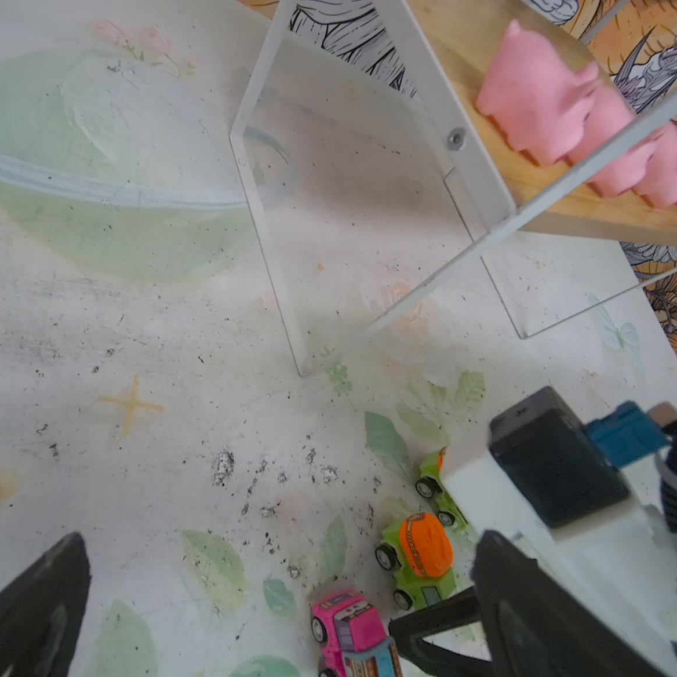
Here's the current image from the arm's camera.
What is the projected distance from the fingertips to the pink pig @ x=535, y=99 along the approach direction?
approximately 10.2 centimetres
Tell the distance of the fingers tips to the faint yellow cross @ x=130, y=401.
approximately 14.2 centimetres
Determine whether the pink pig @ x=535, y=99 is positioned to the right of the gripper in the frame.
yes
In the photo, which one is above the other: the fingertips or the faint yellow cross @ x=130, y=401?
the faint yellow cross @ x=130, y=401
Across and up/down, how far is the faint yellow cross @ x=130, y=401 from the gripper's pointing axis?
left: 8.0 centimetres / down: 3.6 centimetres
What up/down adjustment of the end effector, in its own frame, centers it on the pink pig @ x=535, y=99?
up: 9.5 centimetres
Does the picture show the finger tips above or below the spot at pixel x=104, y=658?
above
